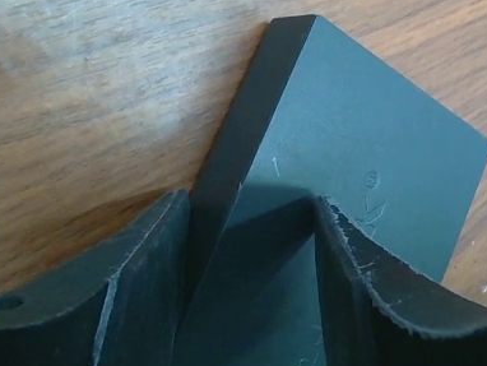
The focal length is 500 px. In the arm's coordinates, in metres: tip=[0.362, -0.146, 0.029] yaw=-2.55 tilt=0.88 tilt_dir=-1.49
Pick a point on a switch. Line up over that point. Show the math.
Switch: pixel (360, 130)
Spot straight below the gripper: (251, 204)
Gap right in the image ≈ 0.038 m
Gap up in the image ≈ 0.020 m
Image right, in the arm's axes = (cos(yaw), sin(yaw)) = (cos(-2.55), sin(-2.55)) = (-0.830, -0.558)
Image up, in the arm's axes = (-sin(yaw), cos(yaw)) = (0.558, -0.830)
Move = gap right × image right + gap up × image up = 0.038 × (-0.830, -0.558) + 0.020 × (0.558, -0.830) = (-0.020, -0.038) m
New position = tip + move = (0.362, -0.146) + (-0.020, -0.038) = (0.342, -0.184) m
Length of the move = √((-0.020)² + (-0.038)²) = 0.043 m
Lined up already (within 0.02 m)? 0.043 ≥ 0.02, so no
